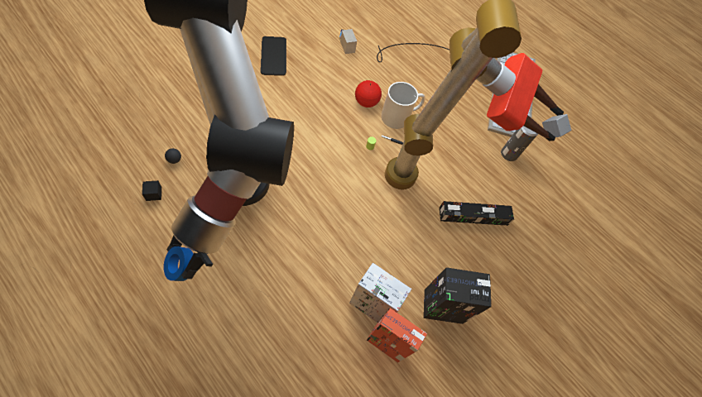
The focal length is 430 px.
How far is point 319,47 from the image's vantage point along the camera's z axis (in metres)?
1.392

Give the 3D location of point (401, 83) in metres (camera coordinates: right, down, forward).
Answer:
(0.142, -0.325, 1.226)

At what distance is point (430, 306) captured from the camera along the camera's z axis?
98.2 cm

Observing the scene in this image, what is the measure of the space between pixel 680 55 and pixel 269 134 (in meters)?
1.720

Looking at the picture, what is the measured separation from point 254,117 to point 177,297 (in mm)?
548

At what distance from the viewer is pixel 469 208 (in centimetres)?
113.4

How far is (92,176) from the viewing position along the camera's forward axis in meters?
1.085

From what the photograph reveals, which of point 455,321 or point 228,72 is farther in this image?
point 455,321

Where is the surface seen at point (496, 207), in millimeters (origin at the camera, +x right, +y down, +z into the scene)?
(385, 23, 1145)

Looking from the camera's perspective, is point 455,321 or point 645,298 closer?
point 455,321

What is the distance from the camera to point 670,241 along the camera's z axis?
3.976ft

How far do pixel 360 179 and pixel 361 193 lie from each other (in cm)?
4.6

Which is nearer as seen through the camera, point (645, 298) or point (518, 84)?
point (518, 84)

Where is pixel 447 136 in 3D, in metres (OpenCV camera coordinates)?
(0.287, -0.184, 1.286)

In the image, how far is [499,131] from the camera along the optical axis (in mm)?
1307

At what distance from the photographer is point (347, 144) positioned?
4.030 ft

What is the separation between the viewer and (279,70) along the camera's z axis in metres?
1.314

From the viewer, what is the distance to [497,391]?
96.6 cm

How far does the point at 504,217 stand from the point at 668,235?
1.656 ft

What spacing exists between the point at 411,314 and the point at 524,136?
1.865 ft

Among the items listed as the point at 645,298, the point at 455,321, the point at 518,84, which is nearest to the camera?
the point at 518,84

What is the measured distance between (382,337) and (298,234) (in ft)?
1.114

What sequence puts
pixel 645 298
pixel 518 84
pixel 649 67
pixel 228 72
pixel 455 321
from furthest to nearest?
pixel 649 67, pixel 645 298, pixel 455 321, pixel 518 84, pixel 228 72
